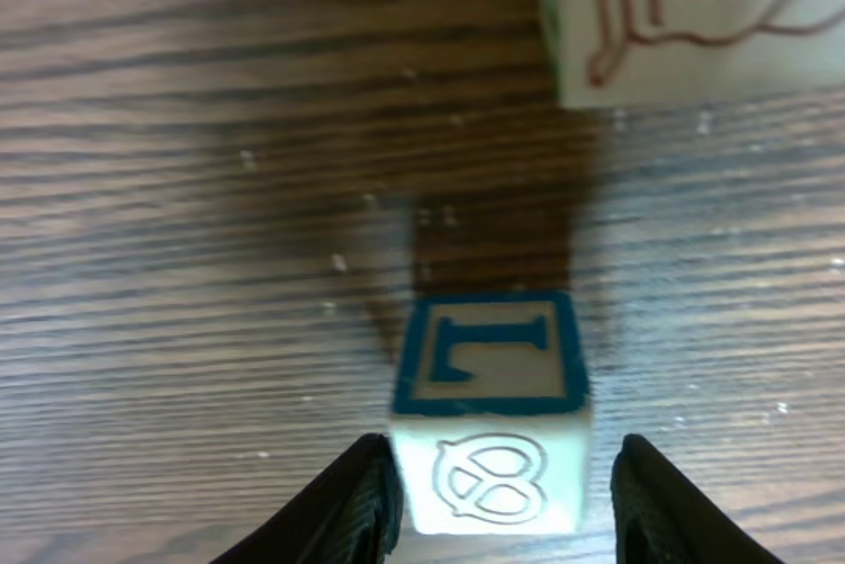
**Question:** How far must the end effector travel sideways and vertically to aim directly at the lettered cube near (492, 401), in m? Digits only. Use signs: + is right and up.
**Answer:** +0.001, +0.023

